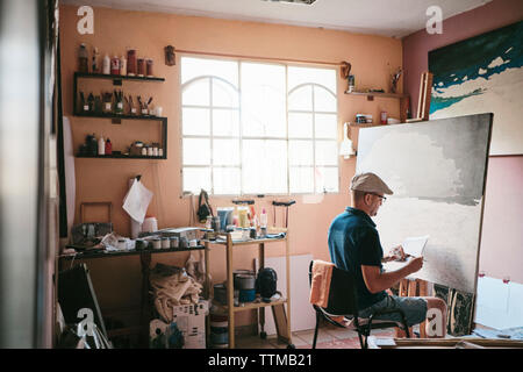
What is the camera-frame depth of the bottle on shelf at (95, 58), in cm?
370.3
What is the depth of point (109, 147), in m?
3.68
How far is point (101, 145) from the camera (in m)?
3.64
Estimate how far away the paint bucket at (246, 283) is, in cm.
364.6
